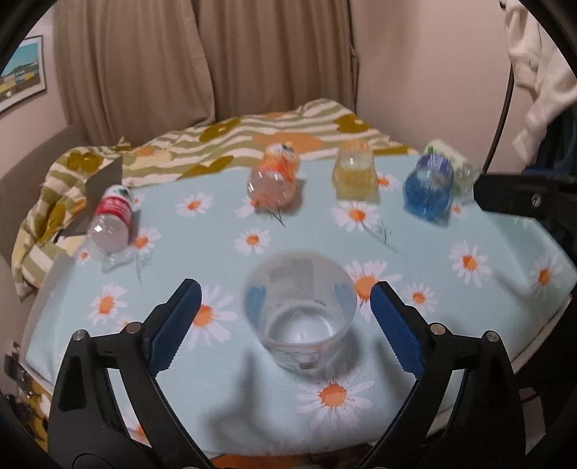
Between point (219, 124) and point (459, 319), what's closest to the camera?
=> point (459, 319)
Taking depth into account, what's the distance between point (346, 265) and point (459, 319) (mm)?
=> 128
Relative to the camera, is point (327, 117) farther off than point (337, 218)? Write 1 for yes and 0 for no.
=> 1
Can you see whether point (316, 329) or point (346, 265) is farther from the camera?
=> point (346, 265)
Please estimate how far point (332, 406) lies from point (219, 124). (Unit: mm)
=> 1384
Let me know the depth of point (332, 406). (Unit: mm)
=> 110
Point (337, 218) to point (327, 117), how far (mm)?
=> 1035
